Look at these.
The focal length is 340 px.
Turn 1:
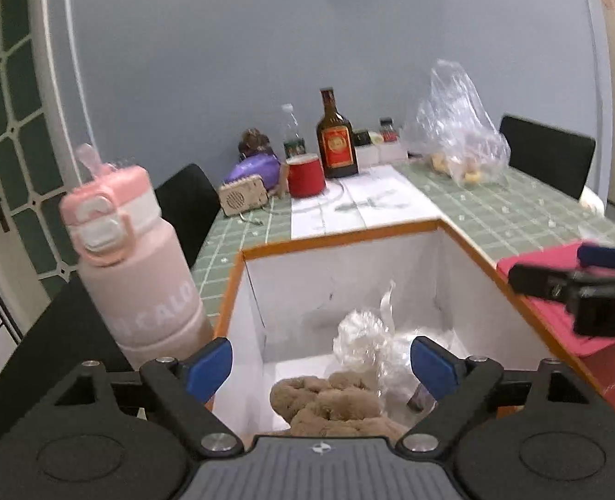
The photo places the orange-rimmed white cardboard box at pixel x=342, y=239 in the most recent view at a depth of 34 cm.
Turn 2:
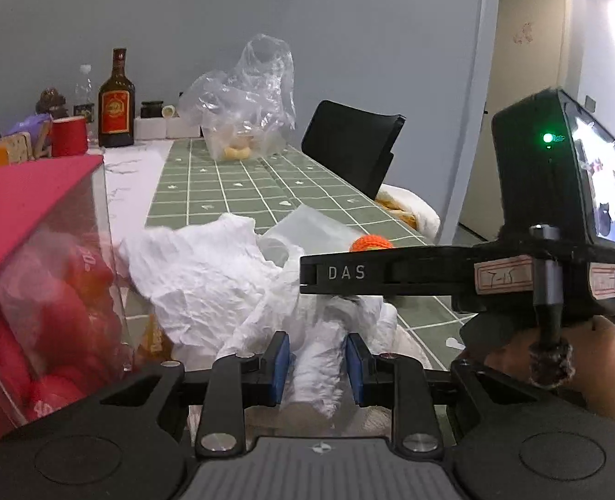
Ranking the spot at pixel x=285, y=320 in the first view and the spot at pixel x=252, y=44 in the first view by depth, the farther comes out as the spot at pixel x=252, y=44 in the first view.
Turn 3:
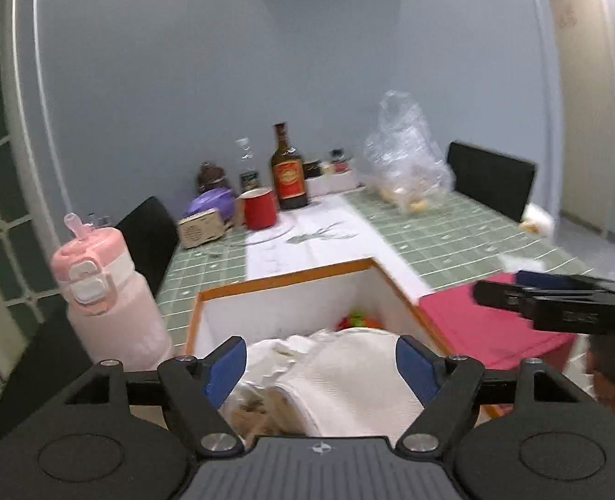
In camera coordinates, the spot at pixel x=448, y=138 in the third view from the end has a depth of 69 cm.
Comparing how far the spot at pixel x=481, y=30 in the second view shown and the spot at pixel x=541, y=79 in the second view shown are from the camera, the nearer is the spot at pixel x=481, y=30 in the second view shown.
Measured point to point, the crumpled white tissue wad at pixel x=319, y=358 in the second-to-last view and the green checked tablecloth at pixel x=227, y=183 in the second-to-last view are 41 cm apart.
